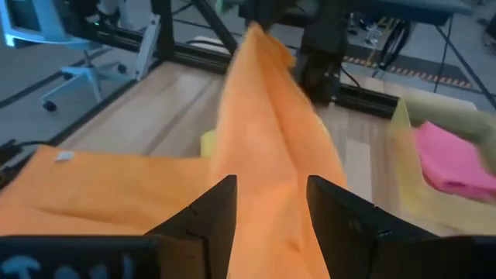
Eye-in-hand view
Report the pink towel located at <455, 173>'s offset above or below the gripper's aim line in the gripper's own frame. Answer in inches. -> Down: 5 in
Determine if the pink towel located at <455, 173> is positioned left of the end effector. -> No
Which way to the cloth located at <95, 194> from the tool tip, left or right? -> Left
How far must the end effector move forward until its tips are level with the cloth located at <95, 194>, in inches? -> 8 in
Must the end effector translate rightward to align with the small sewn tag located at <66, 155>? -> No
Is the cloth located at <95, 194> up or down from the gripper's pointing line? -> Down
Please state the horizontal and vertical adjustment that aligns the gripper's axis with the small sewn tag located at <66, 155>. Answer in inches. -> Left: 11 in, down: 4 in
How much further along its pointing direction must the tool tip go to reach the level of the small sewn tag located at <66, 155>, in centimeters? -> 25 cm
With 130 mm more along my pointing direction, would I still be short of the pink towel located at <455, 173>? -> Yes
